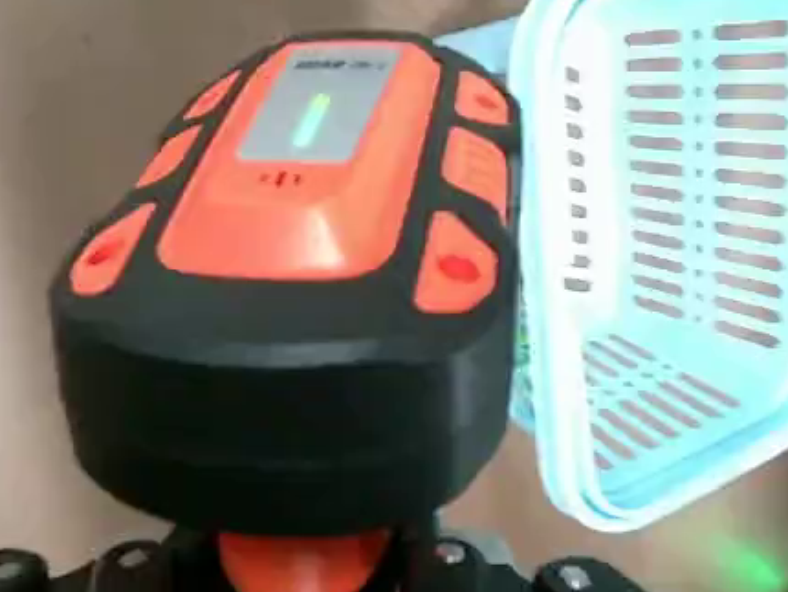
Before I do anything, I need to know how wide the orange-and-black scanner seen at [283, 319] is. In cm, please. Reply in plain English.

The real-world width of the orange-and-black scanner seen at [283, 319] is close to 5.9 cm.

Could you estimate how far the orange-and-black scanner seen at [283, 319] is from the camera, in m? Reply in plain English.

In camera coordinates, the orange-and-black scanner seen at [283, 319] has a depth of 0.080 m.

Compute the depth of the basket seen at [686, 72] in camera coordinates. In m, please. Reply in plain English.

Relative to the camera, the basket seen at [686, 72] sits at a depth of 0.490 m.

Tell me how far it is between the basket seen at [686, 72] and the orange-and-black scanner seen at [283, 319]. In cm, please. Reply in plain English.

The basket seen at [686, 72] and the orange-and-black scanner seen at [283, 319] are 49.2 cm apart.

